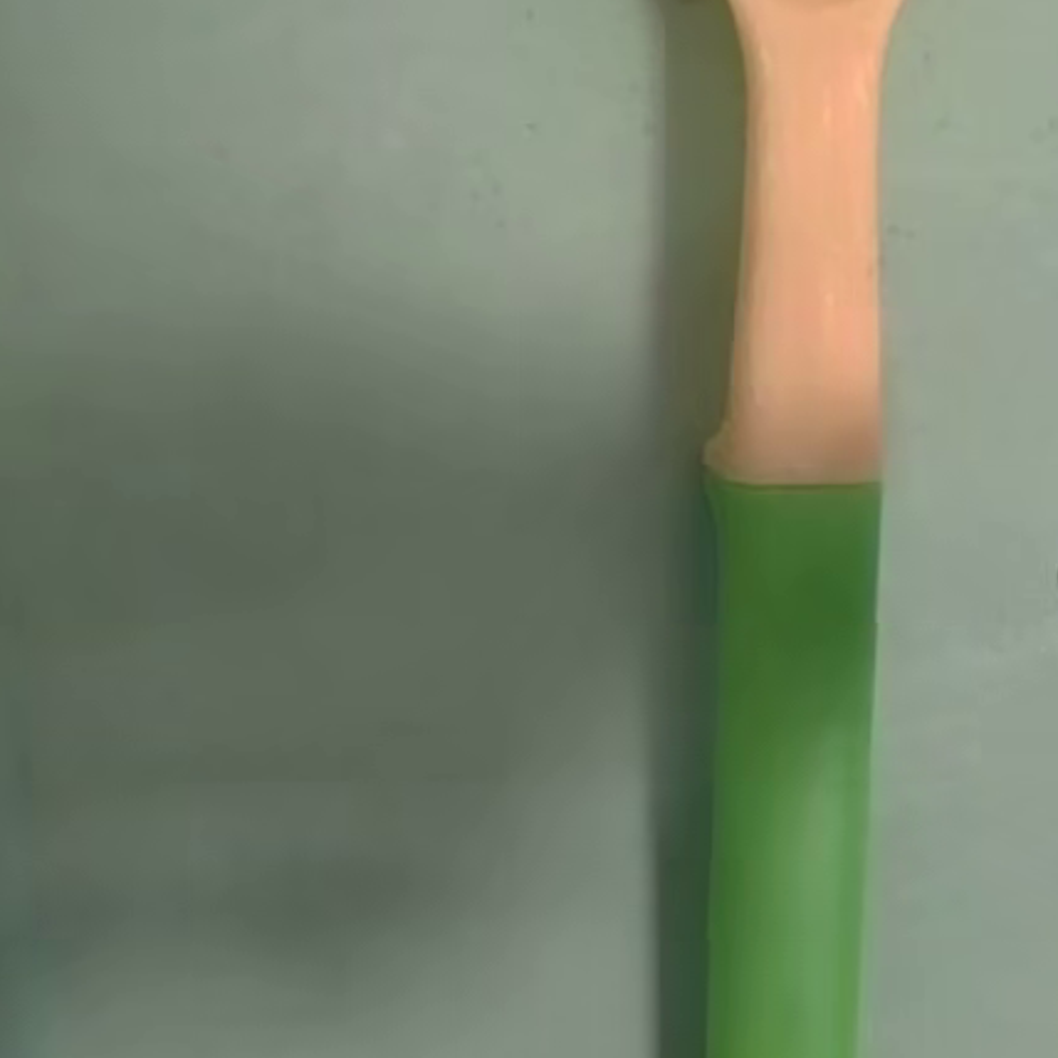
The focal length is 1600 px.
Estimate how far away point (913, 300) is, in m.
0.15
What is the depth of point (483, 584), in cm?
15.2
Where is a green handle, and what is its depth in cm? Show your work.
Location: (794, 740)
Endpoints: (712, 860), (865, 863)
Span in pixels = √((865 − 712)² + (863 − 860)²) = 153 px
Real span ≈ 1.4 cm
Distance from the camera = focal length × real span / span in pixels = 1600 × 1.4 / 153 = 14.6 cm
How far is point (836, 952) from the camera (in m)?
0.15
